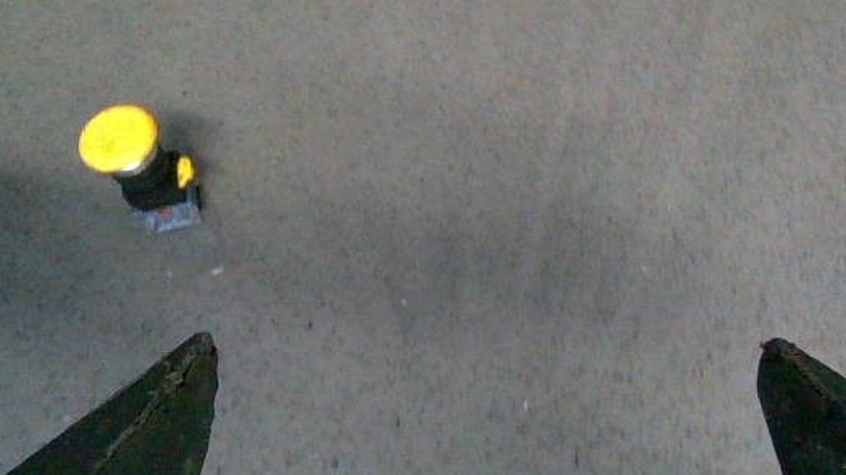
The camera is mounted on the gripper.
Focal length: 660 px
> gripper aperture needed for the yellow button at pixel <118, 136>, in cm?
3.6
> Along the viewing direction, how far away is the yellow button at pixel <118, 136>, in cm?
30.5
